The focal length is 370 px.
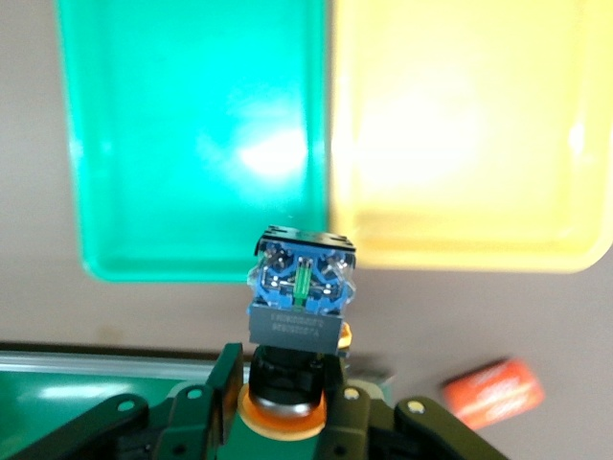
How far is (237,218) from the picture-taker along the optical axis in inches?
15.28

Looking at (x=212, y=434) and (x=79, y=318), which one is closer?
(x=212, y=434)

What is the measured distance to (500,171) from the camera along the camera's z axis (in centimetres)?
36.8

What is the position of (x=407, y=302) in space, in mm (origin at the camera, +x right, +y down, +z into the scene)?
(105, 75, 393)

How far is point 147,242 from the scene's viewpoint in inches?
15.63

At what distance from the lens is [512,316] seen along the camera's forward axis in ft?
1.28

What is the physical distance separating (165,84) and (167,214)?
13.2 centimetres

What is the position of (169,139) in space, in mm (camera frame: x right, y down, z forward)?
(-144, -95, 381)

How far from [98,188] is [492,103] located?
409 mm

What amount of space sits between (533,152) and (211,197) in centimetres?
32.8

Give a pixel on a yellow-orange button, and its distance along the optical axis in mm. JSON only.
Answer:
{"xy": [292, 331], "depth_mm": 129}

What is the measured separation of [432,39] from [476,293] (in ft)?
0.85

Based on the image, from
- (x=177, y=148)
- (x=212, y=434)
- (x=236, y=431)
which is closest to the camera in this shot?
(x=212, y=434)

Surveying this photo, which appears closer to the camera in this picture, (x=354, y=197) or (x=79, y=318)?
(x=354, y=197)

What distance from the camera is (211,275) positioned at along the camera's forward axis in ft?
1.23

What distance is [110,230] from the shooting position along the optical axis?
0.40 m

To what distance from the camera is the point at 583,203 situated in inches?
14.15

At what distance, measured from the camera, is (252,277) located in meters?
0.14
